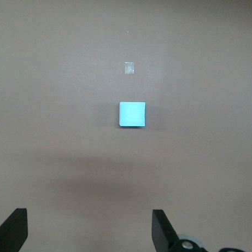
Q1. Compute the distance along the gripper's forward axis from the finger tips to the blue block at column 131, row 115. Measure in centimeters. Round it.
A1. About 38 centimeters

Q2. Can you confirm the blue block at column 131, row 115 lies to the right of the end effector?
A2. Yes

